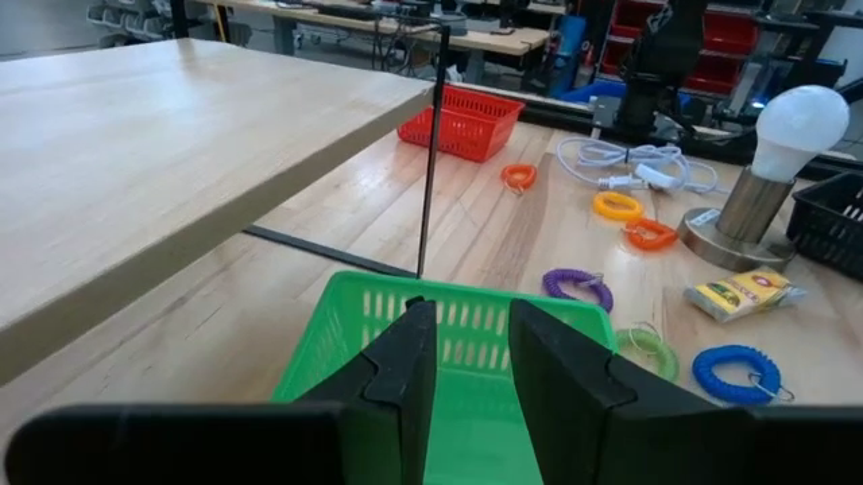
(1) If the blue coil were pushed to the left in the image, would it end up nearer the photo's centre?
Solution: yes
(2) Which thirds line would the blue coil have to cross the centre of the frame to reach: right or left?
Solution: left
